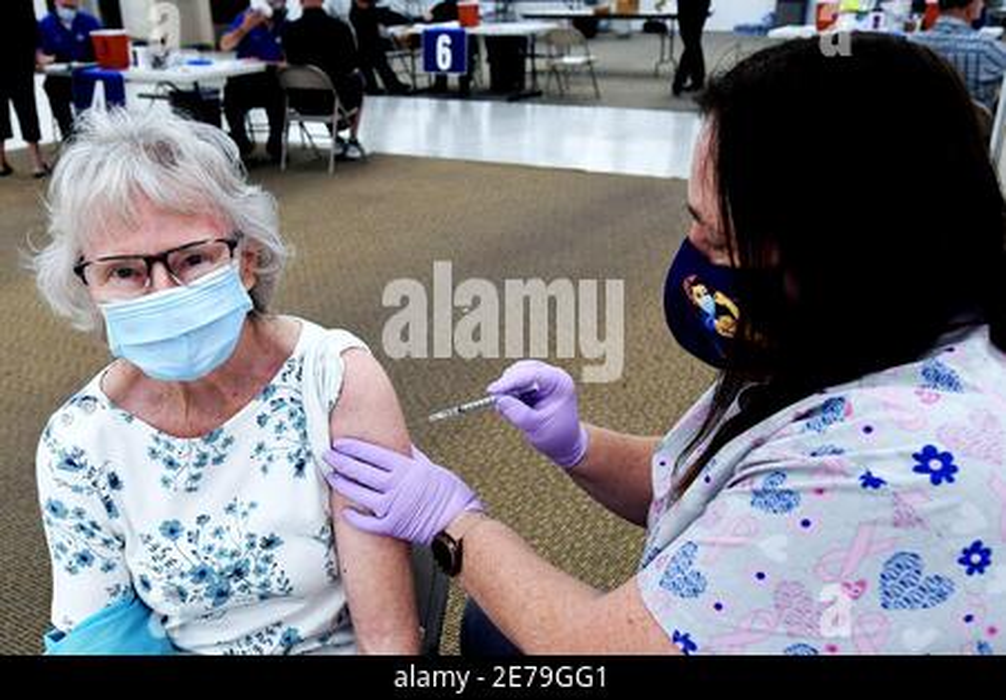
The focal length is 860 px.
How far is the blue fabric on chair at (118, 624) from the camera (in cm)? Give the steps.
Edges: (44, 648), (175, 647)
Real size ~ 17.4 cm
Apparent size = sqrt((175 - 44)**2 + (648 - 647)**2) = 131 px
Distance = focal length * real size / apparent size = 860 * 17.4 / 131 = 114.2 cm
